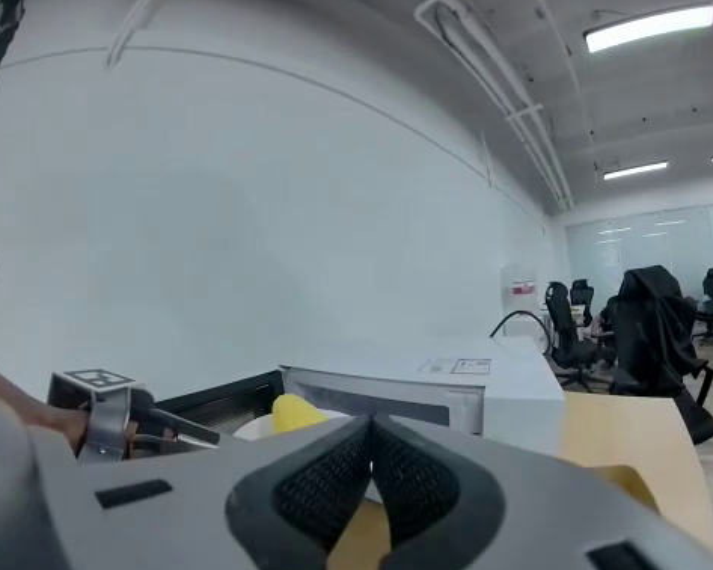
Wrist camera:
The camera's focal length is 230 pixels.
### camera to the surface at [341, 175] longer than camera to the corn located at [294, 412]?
yes

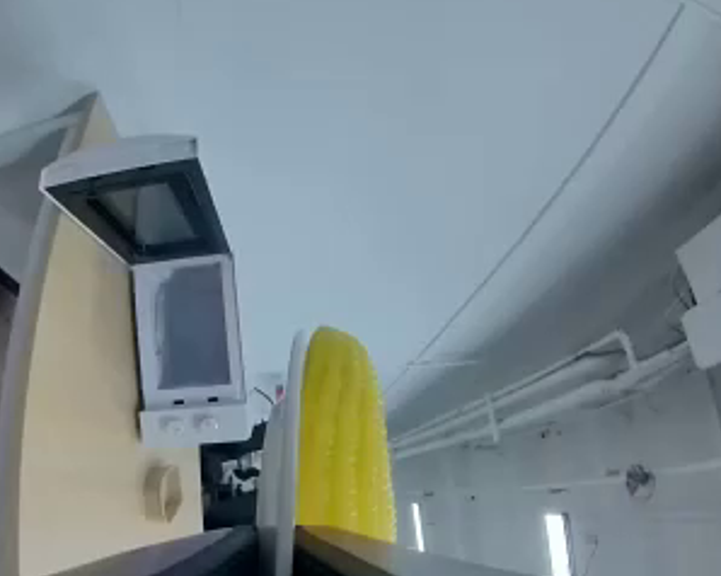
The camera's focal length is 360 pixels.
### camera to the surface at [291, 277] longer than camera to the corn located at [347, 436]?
yes

